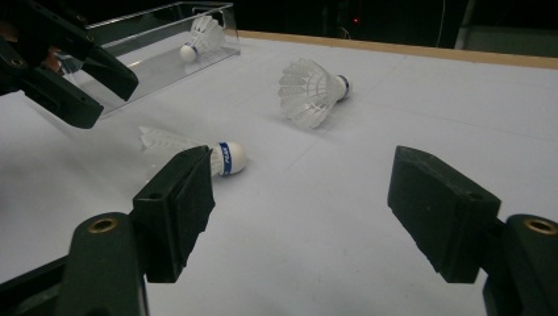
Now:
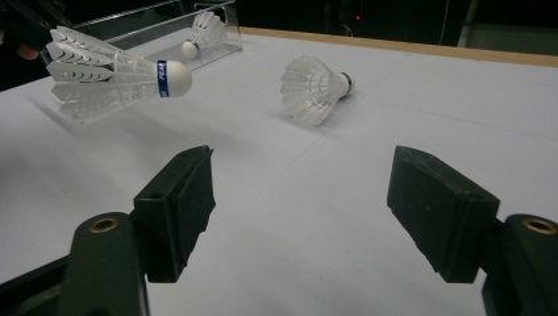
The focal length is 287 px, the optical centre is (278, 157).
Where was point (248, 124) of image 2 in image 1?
[246, 127]
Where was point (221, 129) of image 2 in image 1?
[220, 132]
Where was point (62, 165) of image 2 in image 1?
[61, 169]
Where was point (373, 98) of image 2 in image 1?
[370, 100]
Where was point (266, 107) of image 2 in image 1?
[264, 110]
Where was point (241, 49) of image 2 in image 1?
[239, 52]
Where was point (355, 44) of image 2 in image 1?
[353, 46]
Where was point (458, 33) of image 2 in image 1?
[455, 35]
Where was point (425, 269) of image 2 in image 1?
[425, 269]
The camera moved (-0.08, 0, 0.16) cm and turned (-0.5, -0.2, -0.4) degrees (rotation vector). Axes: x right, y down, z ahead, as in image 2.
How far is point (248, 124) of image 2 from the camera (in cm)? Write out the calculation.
Match in image 1: (246, 127)
Lens distortion: small
With the camera's turn undone = (246, 127) rotated by (0.5, 0.2, 0.4) degrees = (247, 124)
Parallax in x = 247 - 248 = -1 px, too small to triangulate
Depth: about 28.8 cm
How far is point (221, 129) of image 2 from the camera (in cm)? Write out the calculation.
Match in image 1: (220, 132)
Lens distortion: small
With the camera's turn undone = (220, 132) rotated by (0.5, 0.2, 0.4) degrees = (221, 129)
Parallax in x = 221 - 221 = 0 px, too small to triangulate
Depth: about 28.6 cm
